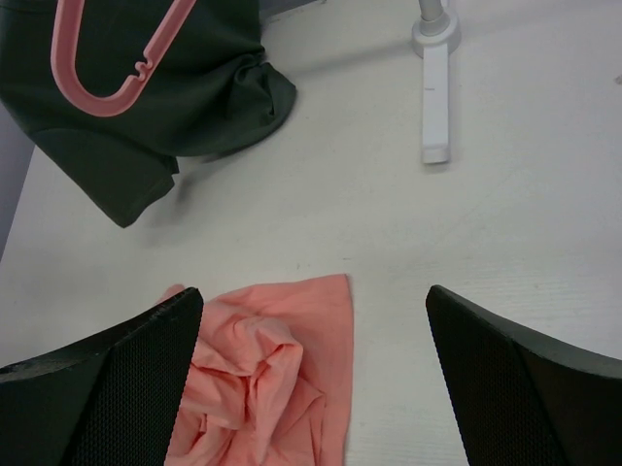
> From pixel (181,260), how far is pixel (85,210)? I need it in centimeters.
About 26.1 centimeters.
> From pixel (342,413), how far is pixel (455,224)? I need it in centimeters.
About 23.6 centimeters.
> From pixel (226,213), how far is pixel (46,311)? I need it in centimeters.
About 37.6 centimeters.
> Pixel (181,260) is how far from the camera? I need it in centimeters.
About 55.2 centimeters.
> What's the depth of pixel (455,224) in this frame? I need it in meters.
About 0.416 meters.
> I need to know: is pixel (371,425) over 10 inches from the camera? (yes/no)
Yes.
